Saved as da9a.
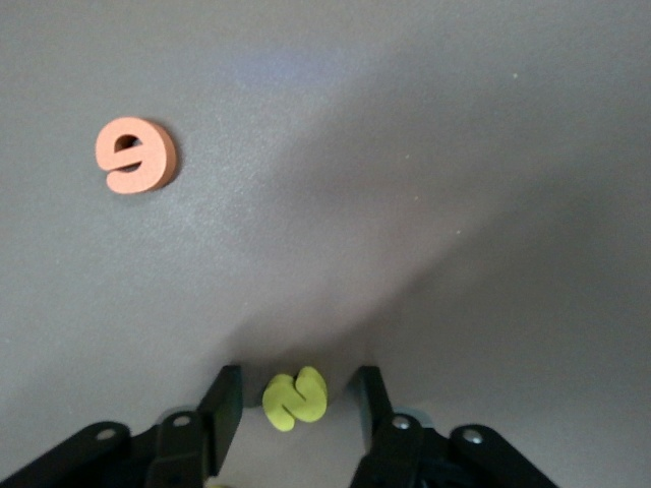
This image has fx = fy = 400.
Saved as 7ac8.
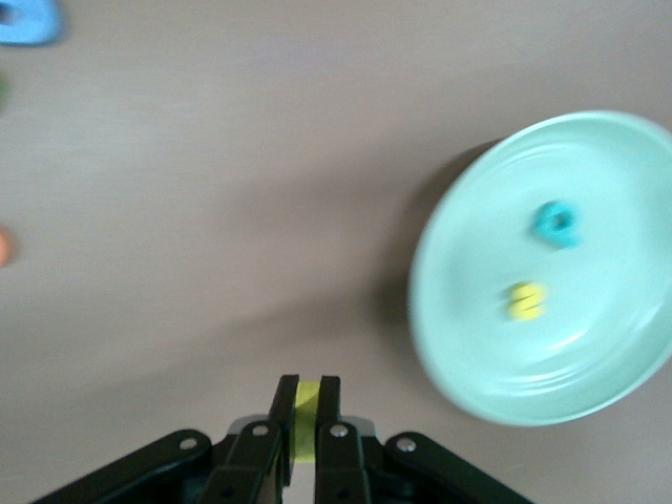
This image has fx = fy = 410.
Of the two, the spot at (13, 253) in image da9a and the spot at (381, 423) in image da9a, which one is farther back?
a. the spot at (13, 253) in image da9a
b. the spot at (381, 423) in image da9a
a
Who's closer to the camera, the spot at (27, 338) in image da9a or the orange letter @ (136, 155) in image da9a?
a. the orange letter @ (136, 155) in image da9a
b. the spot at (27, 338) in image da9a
a
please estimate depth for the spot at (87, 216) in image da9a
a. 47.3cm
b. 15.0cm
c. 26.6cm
b
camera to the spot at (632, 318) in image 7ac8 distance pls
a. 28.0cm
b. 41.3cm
a
